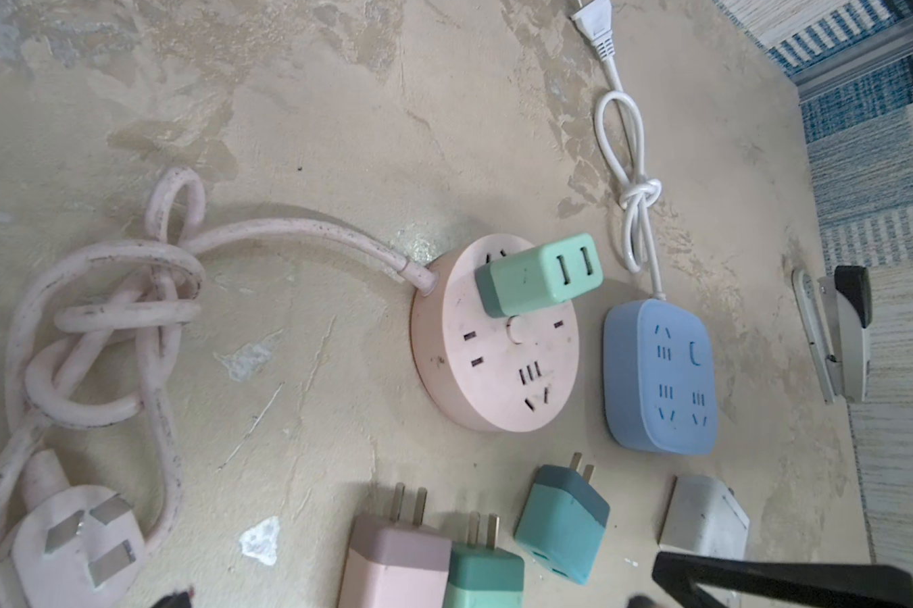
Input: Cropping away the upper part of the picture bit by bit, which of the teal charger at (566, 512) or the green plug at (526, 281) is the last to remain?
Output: the teal charger
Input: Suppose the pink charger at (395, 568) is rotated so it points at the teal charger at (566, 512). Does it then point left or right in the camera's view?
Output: right
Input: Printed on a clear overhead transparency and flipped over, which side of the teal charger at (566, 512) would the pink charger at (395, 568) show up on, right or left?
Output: right
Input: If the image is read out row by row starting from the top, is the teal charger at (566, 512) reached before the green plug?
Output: no
